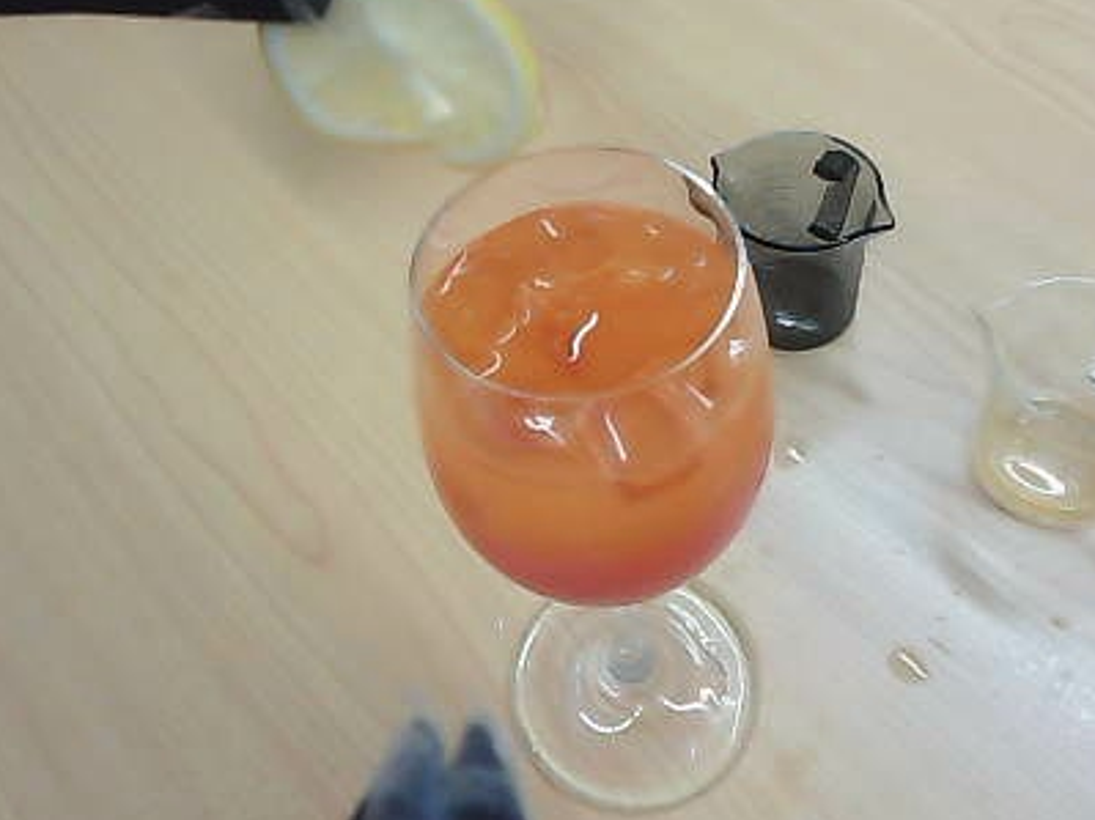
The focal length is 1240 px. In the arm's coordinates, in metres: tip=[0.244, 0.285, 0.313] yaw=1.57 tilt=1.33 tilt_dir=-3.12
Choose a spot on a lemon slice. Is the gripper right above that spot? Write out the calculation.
Lemon slice: pixel (418, 58)
Where the gripper would land: below the image
Error right in the image ≈ -0.022 m
Error up in the image ≈ 0.134 m
Image right, in the arm's axes = (cos(yaw), sin(yaw)) = (cos(1.57), sin(1.57)) = (0.001, 1.000)
Image up, in the arm's axes = (-sin(yaw), cos(yaw)) = (-1.000, 0.001)
Move = error right * image right + error up * image up = -0.022 * (0.001, 1.000) + 0.134 * (-1.000, 0.001) = (-0.134, -0.022) m
New position = tip + move = (0.244, 0.285) + (-0.134, -0.022) = (0.110, 0.263) m
Distance to move = sqrt((-0.134)^2 + (-0.022)^2) = 0.136 m
Lined up (within 0.02 m)? 0.136 >= 0.02, so no
